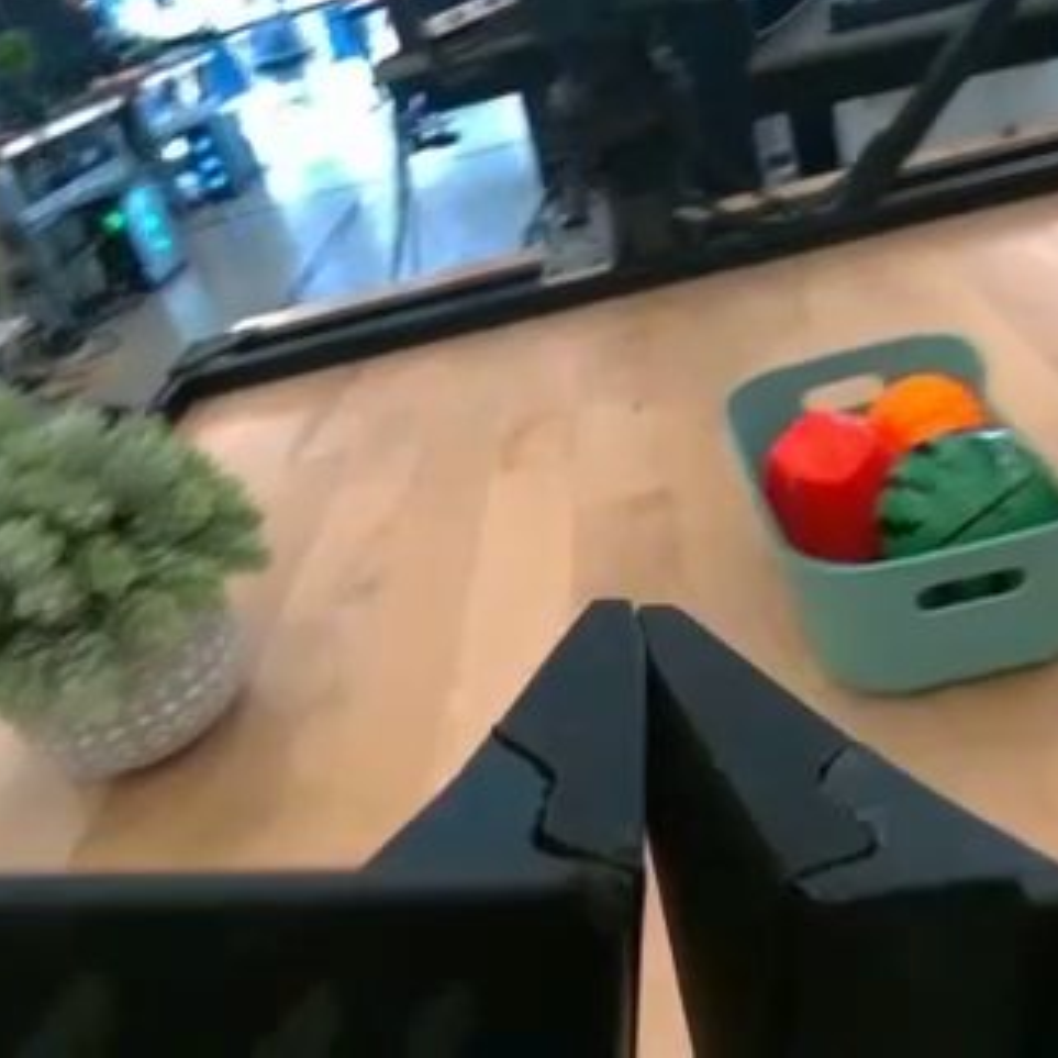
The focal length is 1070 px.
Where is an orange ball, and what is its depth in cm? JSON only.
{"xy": [904, 416], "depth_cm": 42.1}
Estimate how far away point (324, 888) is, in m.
0.036
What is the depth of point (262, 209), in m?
4.972
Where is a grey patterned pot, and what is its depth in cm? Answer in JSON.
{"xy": [192, 677], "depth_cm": 40.8}
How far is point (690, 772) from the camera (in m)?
0.081
